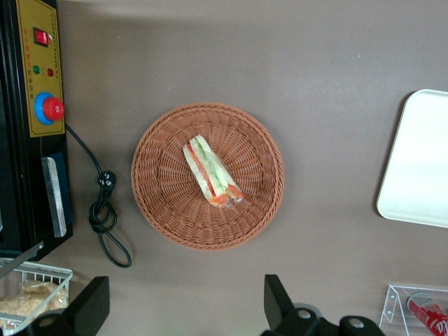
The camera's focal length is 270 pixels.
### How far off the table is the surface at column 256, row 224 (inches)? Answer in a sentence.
It's 1.9 inches up.

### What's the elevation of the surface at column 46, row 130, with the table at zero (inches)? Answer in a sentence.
Its height is 3.0 inches.

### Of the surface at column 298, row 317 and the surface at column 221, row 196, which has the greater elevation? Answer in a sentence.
The surface at column 298, row 317 is higher.

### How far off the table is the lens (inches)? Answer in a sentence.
It's 22.3 inches up.

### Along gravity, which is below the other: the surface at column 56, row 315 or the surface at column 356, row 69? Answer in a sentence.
It's the surface at column 356, row 69.

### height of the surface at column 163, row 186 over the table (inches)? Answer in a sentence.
It's 0.6 inches up.

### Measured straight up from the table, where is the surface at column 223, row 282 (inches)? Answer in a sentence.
It's 0.0 inches up.

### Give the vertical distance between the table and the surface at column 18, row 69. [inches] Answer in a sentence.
It's 5.2 inches up.

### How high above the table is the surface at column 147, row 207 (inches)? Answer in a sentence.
Its height is 2.0 inches.

